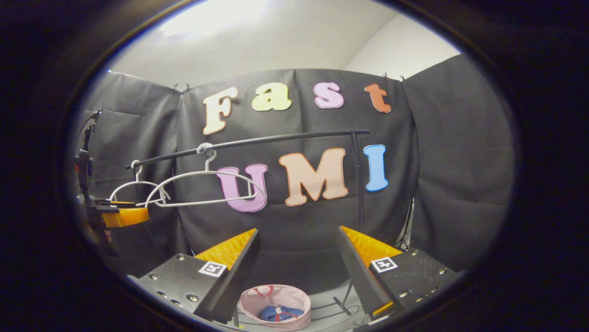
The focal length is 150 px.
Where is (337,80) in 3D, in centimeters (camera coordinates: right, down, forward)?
(28.7, -69.5, 81.9)

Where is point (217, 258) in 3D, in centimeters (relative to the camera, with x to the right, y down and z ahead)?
(-5.8, 7.4, 7.9)

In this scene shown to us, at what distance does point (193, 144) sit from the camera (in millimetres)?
739

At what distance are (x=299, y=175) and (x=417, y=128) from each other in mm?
951

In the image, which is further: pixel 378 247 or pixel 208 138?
pixel 208 138

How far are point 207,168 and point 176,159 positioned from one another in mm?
606

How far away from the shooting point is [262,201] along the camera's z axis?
76.9cm

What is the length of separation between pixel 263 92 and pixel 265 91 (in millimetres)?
17

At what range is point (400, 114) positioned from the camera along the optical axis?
31.86 inches

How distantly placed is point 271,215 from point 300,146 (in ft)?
1.462

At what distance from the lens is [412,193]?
31.76 inches

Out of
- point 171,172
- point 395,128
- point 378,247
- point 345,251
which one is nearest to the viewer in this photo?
point 378,247

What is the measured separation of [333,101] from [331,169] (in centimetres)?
48.2

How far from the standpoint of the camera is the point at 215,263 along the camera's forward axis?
2.63 inches

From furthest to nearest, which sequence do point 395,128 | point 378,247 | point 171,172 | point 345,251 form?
1. point 395,128
2. point 171,172
3. point 345,251
4. point 378,247

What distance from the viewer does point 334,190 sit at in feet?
2.524

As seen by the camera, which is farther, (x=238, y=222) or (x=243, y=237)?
(x=238, y=222)

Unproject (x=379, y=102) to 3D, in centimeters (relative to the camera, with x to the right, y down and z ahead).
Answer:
(58.3, -53.5, 80.9)

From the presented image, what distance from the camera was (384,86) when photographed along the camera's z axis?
827 mm

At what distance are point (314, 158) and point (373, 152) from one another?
36.2cm

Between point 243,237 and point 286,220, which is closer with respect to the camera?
point 243,237

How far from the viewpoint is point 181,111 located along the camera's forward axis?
732mm

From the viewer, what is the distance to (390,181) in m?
0.776
